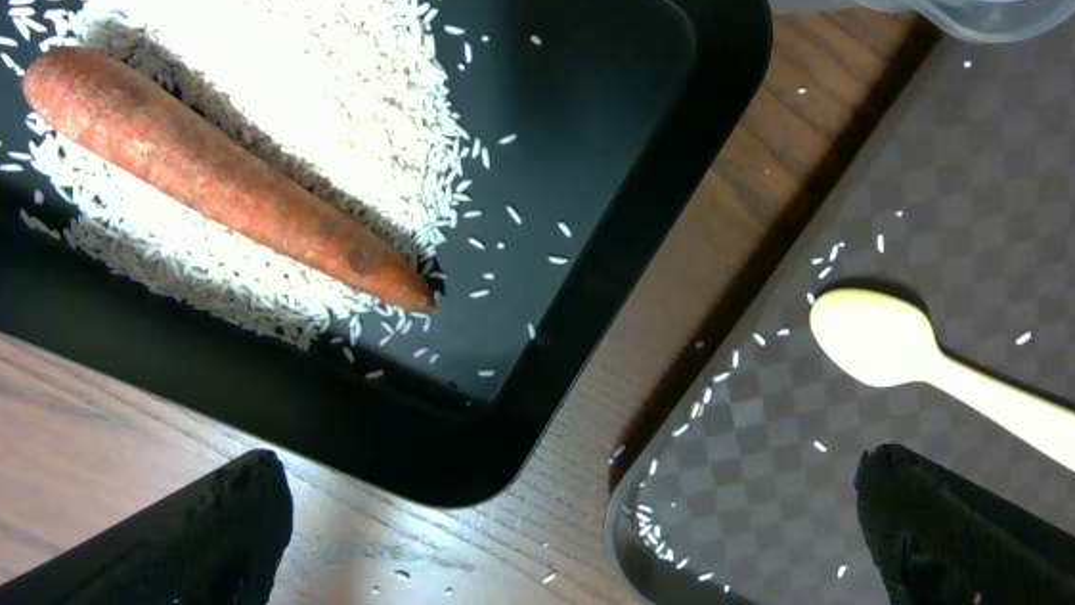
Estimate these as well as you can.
Operator: Measuring sideways from the carrot located at x=98, y=100, which edge of the frame, left or right, could a ruler reach only in the longest distance? Format: JSON
Robot: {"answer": "right"}
Operator: On the horizontal interval spanning the centers of the carrot located at x=98, y=100 and the spoon located at x=873, y=330, which end, right or left, is the spoon located at x=873, y=330 at? Format: JSON
Robot: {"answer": "right"}
Operator: If the picture loses rows of pixels from its top, does the carrot located at x=98, y=100 outlast the spoon located at x=873, y=330? Format: JSON
Robot: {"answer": "no"}
Operator: If this photo were rotated a quarter turn anticlockwise, which part would the spoon located at x=873, y=330 end up in, bottom or top? Format: JSON
Robot: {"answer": "top"}
Operator: If each object's y is its pixel distance from the top edge of the image, which is nearer zero, the carrot located at x=98, y=100 or the spoon located at x=873, y=330? Format: JSON
Robot: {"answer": "the carrot"}
